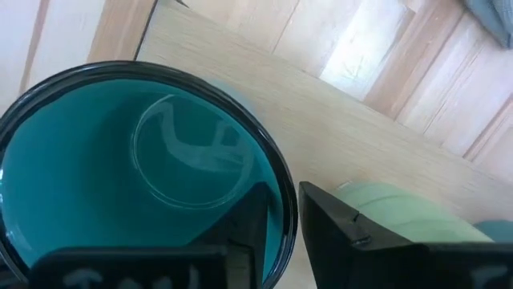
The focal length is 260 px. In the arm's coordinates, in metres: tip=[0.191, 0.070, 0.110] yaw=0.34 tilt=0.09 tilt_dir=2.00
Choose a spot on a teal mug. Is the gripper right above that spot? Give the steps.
Teal mug: at (121, 177)
Where the gripper would land: (282, 190)
Offset right in the picture: about -0.086 m
Offset up in the picture: about -0.008 m (measured parallel to the ground, though from here the point appears above the landing spot)
Picture right, in the arm's axes = (cos(yaw), sin(yaw)) = (cos(0.34), sin(0.34)) = (0.943, 0.333)
Picture up, in the arm's axes = (-sin(yaw), cos(yaw)) = (-0.333, 0.943)
Move = offset right * picture right + offset up * picture up = -0.086 * (0.943, 0.333) + (-0.008) * (-0.333, 0.943) = (-0.078, -0.036) m
New position = tip + move = (0.191, 0.070) + (-0.078, -0.036) = (0.113, 0.034) m
Length of the move = sqrt((-0.078)^2 + (-0.036)^2) = 0.086 m
Lined up (within 0.02 m)? 0.086 >= 0.02, so no
